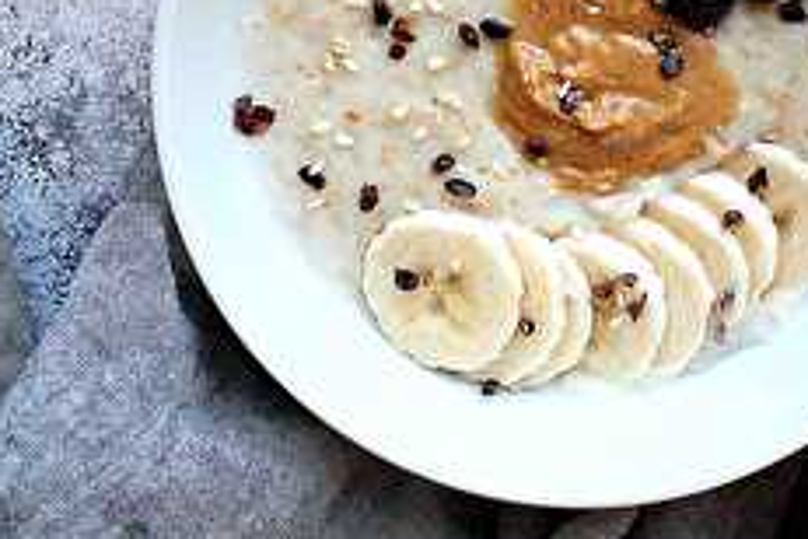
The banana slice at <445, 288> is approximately 0.03 meters in width.
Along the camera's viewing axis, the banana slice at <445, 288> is 0.75 meters out.
